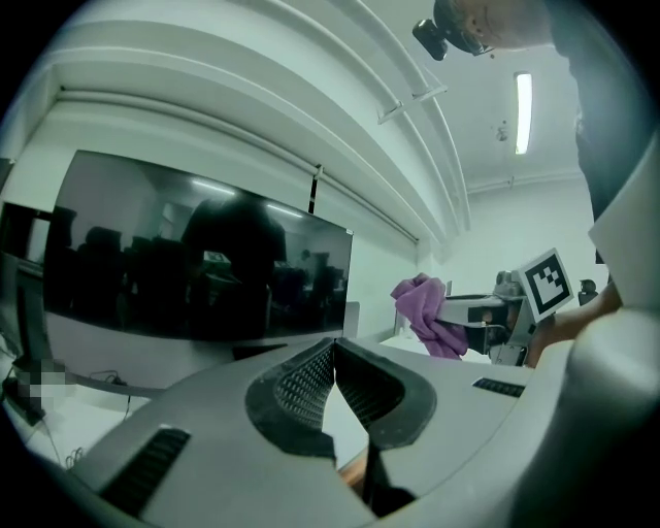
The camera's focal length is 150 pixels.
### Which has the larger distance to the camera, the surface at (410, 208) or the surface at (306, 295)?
The surface at (410, 208), I'd say.

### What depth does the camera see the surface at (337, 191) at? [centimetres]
Somewhere near 101.3 cm.

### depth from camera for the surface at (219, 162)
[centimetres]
I'd estimate 51.4 cm.

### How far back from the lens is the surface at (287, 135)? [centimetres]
I'd say 63.3 cm.

